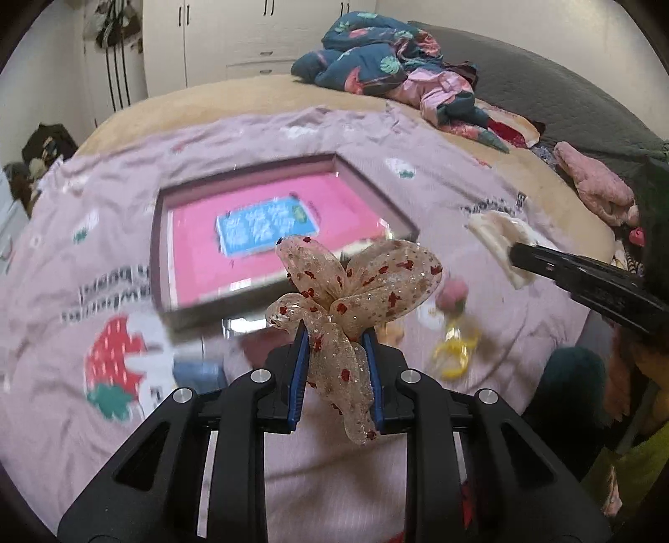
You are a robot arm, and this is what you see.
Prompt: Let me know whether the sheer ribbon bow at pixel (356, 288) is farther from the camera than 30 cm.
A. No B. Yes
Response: A

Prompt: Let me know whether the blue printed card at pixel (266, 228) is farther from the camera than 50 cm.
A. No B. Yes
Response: A

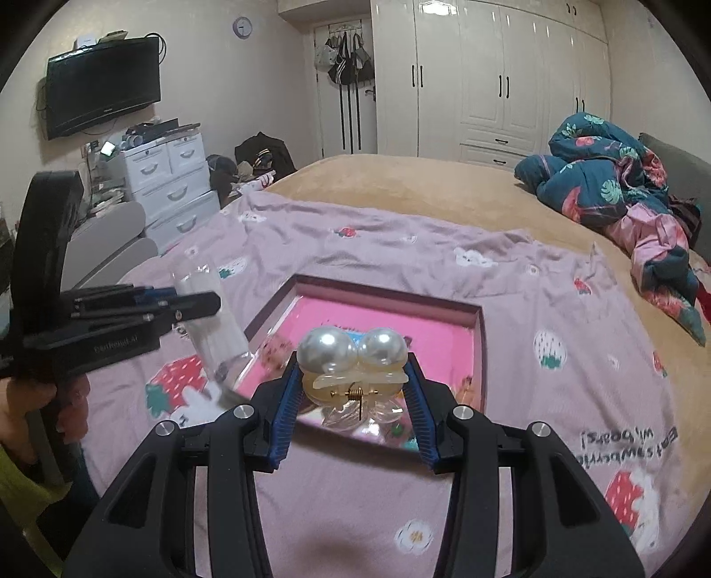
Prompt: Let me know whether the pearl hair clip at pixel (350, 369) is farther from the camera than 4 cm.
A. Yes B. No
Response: A

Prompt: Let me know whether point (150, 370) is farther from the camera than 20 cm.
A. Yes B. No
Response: A

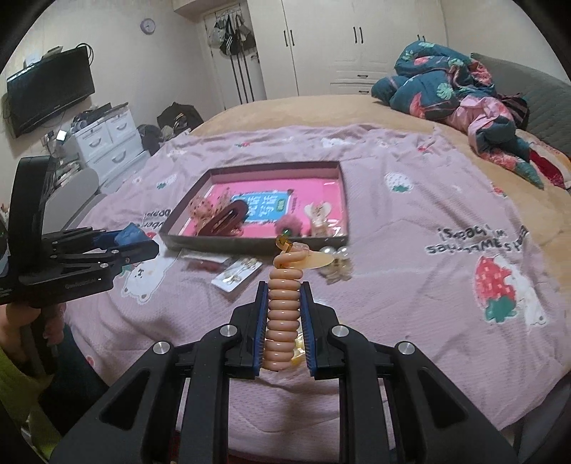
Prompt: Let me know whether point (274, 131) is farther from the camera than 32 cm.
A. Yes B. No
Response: A

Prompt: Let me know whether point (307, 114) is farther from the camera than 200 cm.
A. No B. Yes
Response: A

